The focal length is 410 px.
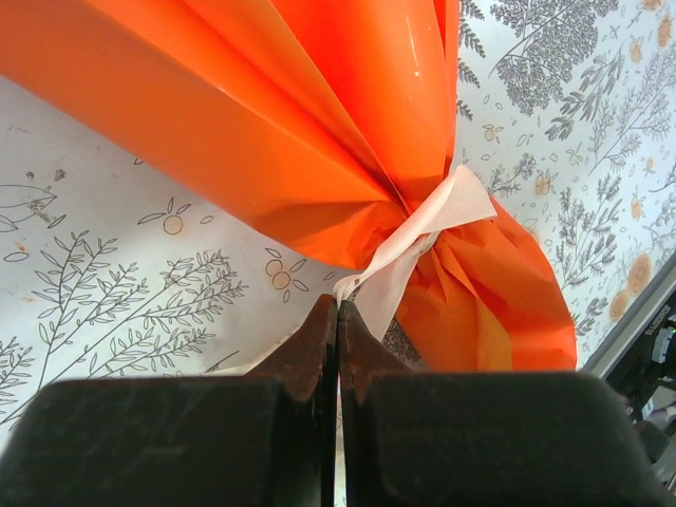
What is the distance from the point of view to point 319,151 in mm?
136

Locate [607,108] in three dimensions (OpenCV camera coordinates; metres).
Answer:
(0.215, -0.115, 0.321)

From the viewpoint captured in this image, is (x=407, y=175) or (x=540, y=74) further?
(x=540, y=74)

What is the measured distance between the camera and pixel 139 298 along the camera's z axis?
178 millimetres

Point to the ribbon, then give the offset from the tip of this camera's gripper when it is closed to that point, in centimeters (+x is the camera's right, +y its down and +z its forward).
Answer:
(428, 223), offset (3.3, -3.0, 0.1)

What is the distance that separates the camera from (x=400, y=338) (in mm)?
251

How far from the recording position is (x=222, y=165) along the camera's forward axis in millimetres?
139

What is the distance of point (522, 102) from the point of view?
27.3 cm

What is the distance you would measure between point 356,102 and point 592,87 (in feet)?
0.85

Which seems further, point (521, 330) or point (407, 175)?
point (521, 330)

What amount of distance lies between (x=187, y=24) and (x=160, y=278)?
0.10 m

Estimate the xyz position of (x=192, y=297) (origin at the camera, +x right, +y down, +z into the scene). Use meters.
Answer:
(-0.065, 0.020, 0.189)

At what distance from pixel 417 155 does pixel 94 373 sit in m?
0.16

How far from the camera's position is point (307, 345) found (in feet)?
0.32

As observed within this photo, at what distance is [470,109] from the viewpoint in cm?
25.2

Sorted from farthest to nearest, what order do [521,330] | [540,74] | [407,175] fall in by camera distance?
1. [540,74]
2. [521,330]
3. [407,175]

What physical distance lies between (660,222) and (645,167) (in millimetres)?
67

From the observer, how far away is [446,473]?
2.9 centimetres
